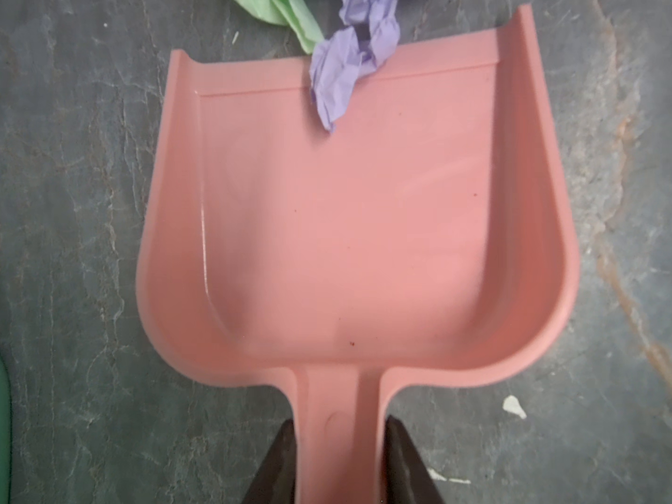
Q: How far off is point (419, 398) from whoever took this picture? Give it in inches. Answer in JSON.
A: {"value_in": 5.6}
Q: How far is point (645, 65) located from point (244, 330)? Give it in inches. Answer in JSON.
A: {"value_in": 7.3}
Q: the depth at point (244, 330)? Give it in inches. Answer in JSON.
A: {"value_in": 5.2}
